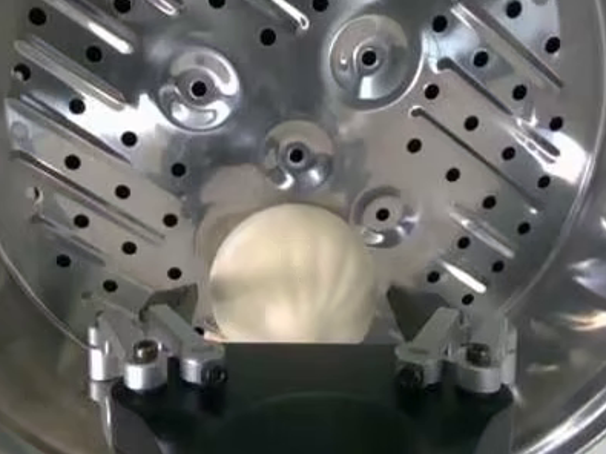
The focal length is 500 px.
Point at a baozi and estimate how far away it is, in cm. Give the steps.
Location: (293, 269)
Opposite edges: (209, 273), (375, 273)
Size in pixels = 375 − 209 = 166 px
Actual size ≈ 8.0 cm
Depth = focal length × actual size ÷ size in pixels = 500 × 8.0 ÷ 166 = 24.1 cm
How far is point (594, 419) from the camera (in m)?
0.20
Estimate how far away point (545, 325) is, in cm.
23.1
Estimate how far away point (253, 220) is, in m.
0.22
